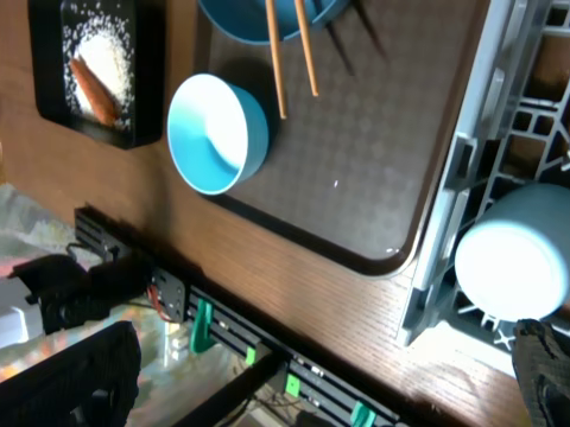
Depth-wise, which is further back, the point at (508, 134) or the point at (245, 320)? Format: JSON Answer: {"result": "point at (245, 320)"}
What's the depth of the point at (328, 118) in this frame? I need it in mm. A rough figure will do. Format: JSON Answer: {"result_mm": 358}
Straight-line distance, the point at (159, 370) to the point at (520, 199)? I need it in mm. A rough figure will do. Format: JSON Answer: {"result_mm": 1617}
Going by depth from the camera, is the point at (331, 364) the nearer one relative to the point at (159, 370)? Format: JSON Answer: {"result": true}
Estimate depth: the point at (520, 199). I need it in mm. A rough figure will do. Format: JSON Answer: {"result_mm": 215}
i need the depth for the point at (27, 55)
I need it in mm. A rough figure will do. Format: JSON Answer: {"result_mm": 714}
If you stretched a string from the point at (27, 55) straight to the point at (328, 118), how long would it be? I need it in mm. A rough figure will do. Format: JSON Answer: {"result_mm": 637}
